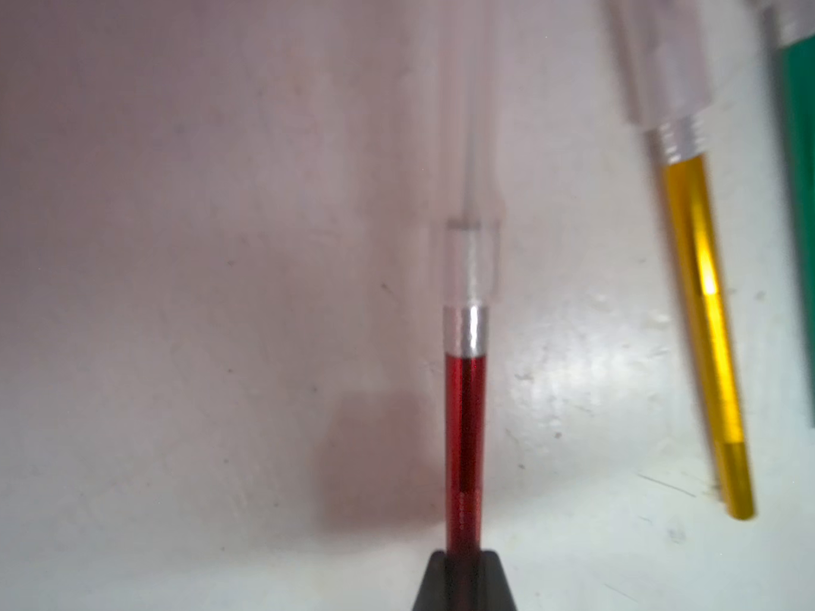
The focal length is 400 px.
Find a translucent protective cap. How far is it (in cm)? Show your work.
Location: (665, 102)
Edges: (630, 65), (703, 55)
Apparent size = sqrt((703 - 630)^2 + (65 - 55)^2) = 74 px
Actual size: about 1.5 cm
Depth = focal length * actual size / apparent size = 400 * 1.5 / 74 = 8.1 cm
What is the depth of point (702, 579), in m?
0.126
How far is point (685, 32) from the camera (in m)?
0.079
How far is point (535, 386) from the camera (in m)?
0.100
